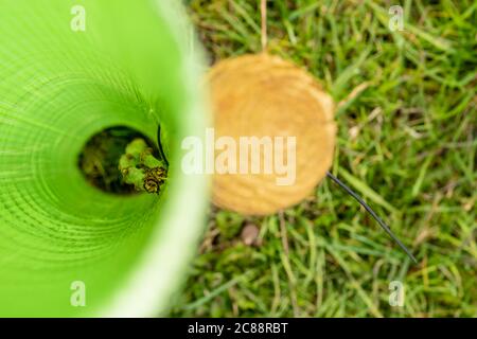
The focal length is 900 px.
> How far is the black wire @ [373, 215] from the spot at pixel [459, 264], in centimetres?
My estimate is 14 cm.
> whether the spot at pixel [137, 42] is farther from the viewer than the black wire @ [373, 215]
no
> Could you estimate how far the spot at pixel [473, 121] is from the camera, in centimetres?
62 cm or so.
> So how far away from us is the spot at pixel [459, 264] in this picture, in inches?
25 in from the camera.
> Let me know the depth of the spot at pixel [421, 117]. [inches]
The spot at pixel [421, 117] sits about 25 in away.
